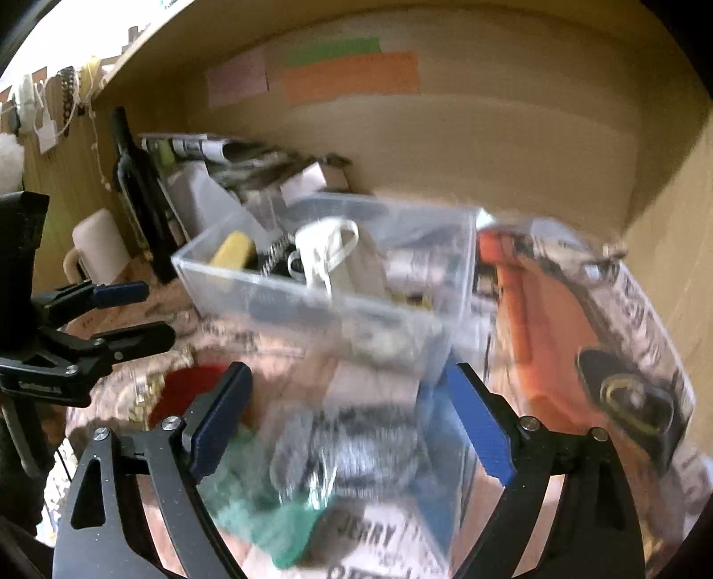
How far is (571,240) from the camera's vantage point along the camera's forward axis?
0.944 feet

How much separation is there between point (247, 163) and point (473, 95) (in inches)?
12.21

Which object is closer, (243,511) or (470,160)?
(243,511)

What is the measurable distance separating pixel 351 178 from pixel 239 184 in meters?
0.17

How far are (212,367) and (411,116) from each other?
0.36m

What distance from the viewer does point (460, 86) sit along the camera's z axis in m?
0.24

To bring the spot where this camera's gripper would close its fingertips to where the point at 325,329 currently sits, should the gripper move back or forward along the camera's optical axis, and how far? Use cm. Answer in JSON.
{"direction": "forward", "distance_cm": 6.5}

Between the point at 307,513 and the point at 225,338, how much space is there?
0.18 m

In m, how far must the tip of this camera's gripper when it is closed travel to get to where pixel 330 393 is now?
0.07

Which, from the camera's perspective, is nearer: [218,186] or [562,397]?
[562,397]

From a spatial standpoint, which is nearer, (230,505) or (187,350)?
(230,505)

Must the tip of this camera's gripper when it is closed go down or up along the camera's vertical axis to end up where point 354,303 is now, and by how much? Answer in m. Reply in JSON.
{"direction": "up", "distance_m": 0.031}

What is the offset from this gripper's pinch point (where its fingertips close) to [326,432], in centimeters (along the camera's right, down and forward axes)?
(-1.5, 4.2, 1.3)

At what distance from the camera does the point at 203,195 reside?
327mm

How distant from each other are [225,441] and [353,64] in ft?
1.35

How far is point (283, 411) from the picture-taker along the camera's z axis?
0.18 m

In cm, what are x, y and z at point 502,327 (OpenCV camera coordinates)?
(14.0, 3.0, 22.3)

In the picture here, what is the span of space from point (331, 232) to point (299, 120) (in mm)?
291

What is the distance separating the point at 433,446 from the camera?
149mm

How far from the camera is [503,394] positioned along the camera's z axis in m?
0.17

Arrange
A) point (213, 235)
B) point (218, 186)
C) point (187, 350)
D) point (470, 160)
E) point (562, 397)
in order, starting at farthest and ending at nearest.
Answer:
point (218, 186) > point (470, 160) > point (213, 235) > point (187, 350) > point (562, 397)

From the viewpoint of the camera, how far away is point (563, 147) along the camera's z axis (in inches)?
8.93

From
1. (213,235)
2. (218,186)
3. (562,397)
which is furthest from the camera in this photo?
(218,186)

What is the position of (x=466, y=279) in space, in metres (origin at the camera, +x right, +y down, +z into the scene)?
(0.076, -0.010, 0.169)

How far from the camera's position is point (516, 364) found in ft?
0.62

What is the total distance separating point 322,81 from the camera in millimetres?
303

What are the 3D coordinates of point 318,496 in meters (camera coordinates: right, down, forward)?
(-0.016, 0.105, 0.114)
